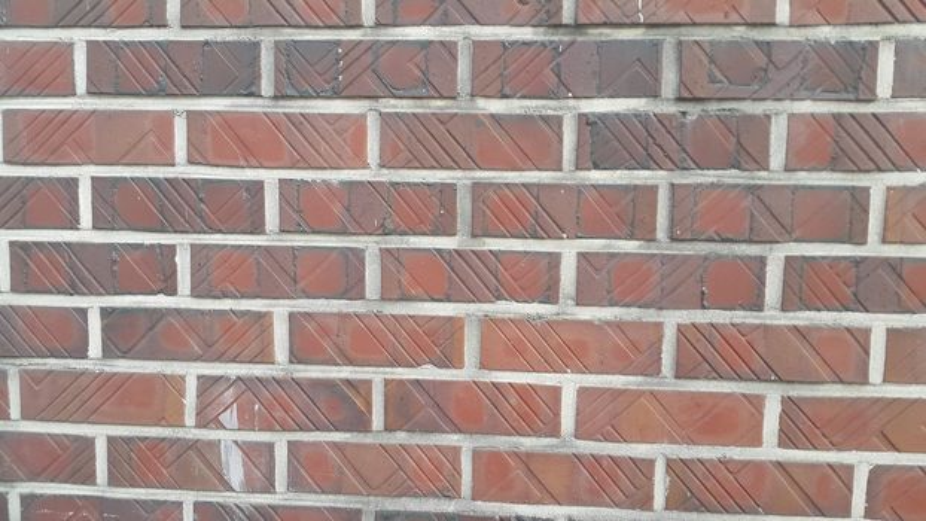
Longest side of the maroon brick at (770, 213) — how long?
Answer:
0.20 m.
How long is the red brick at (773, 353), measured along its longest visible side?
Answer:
0.19 m.
